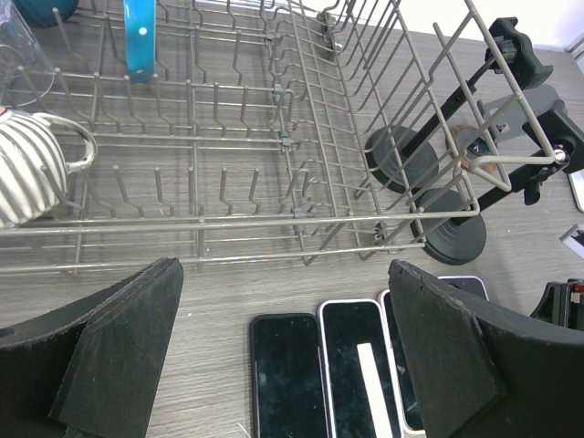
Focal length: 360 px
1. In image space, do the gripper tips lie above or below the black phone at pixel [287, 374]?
above
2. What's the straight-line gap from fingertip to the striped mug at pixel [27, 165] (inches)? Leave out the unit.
9.1
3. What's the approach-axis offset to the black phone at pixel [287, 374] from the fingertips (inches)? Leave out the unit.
1.1
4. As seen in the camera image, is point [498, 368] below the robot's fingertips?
yes
